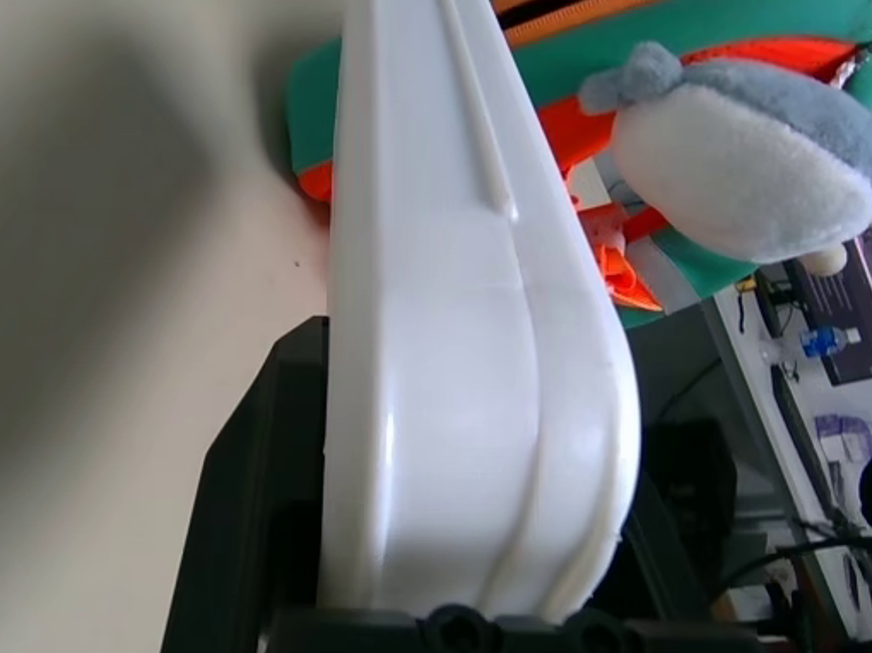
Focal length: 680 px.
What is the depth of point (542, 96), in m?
0.28
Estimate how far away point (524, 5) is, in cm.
27.6
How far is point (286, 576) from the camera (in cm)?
8.0
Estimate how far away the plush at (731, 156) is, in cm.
23.6
